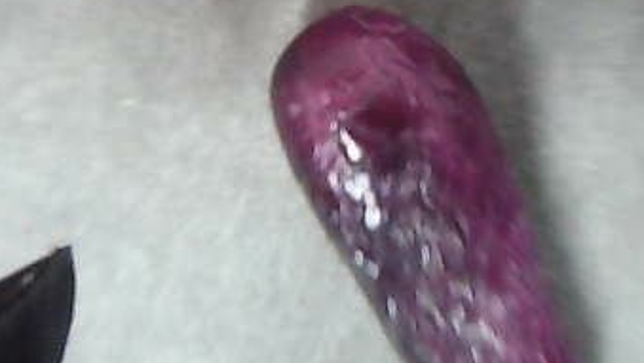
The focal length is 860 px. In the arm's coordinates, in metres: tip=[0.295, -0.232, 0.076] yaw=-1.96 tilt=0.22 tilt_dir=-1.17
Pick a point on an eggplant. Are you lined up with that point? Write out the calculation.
Eggplant: pixel (422, 249)
Going straight down, the gripper lands at: (345, 214)
Offset right in the picture ~ 0.014 m
Offset up in the picture ~ -0.008 m
Picture right, in the arm's axes = (cos(yaw), sin(yaw)) = (cos(-1.96), sin(-1.96)) = (-0.379, -0.925)
Picture up, in the arm's axes = (-sin(yaw), cos(yaw)) = (0.925, -0.379)
Move = offset right * picture right + offset up * picture up = 0.014 * (-0.379, -0.925) + (-0.008) * (0.925, -0.379) = (-0.013, -0.010) m
New position = tip + move = (0.295, -0.232) + (-0.013, -0.010) = (0.282, -0.242) m
Length of the move = sqrt((-0.013)**2 + (-0.010)**2) = 0.016 m
Lined up (within 0.02 m)? 0.016 < 0.02, so yes
